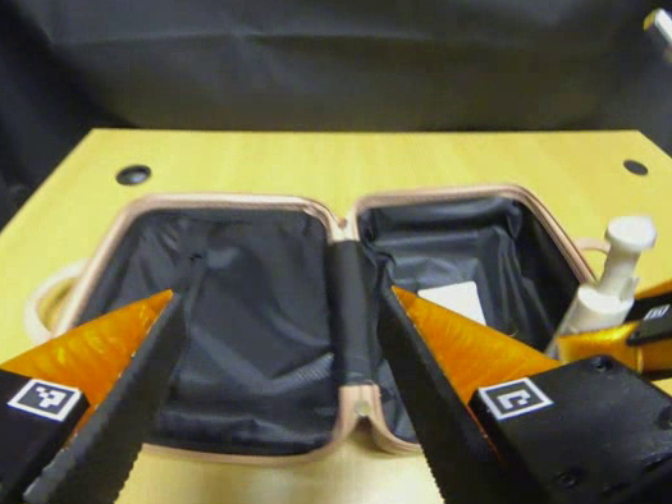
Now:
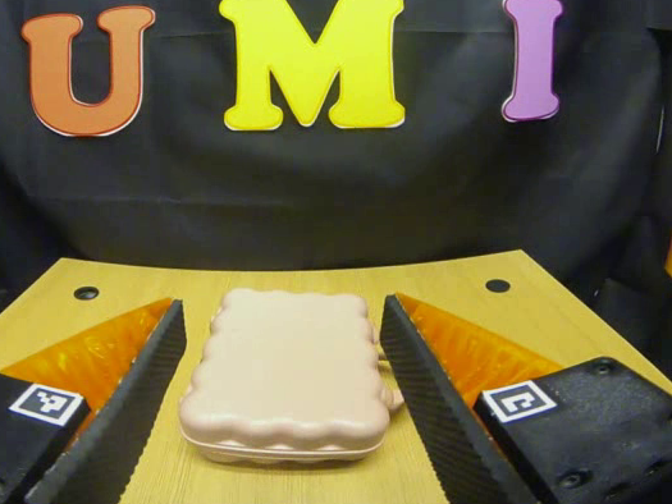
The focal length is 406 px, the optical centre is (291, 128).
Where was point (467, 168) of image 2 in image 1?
[610, 27]
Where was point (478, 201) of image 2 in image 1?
[614, 69]
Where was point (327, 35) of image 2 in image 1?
out of view
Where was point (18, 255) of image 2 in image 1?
[37, 132]
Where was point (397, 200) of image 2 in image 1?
[538, 53]
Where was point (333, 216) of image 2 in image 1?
[466, 66]
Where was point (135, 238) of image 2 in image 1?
[199, 94]
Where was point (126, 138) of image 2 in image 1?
out of view
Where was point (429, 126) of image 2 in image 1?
out of view
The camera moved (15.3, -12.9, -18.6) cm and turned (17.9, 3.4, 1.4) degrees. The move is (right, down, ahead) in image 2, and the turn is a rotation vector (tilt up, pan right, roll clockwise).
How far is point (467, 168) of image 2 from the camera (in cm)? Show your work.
Same point in image 1: (610, 27)
Lens distortion: too large to triangulate
Estimated depth ≈ 77.8 cm
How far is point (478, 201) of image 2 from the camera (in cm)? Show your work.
Same point in image 1: (614, 69)
Lens distortion: too large to triangulate
Estimated depth ≈ 79.3 cm
